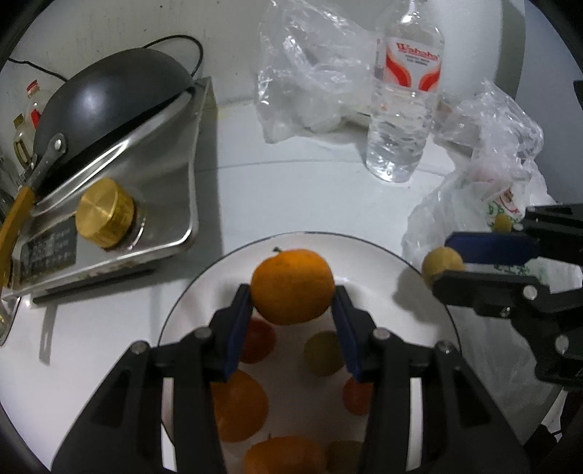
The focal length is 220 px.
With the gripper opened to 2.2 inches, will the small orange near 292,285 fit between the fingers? yes
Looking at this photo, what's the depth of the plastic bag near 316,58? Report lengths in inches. It's 7.6 inches away.
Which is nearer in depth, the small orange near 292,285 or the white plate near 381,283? Pretty sure it's the small orange.
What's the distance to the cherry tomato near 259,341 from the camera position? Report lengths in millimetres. The cherry tomato near 259,341 sits about 110 millimetres away.
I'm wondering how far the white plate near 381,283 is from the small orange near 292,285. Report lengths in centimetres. Looks like 6.8 centimetres.
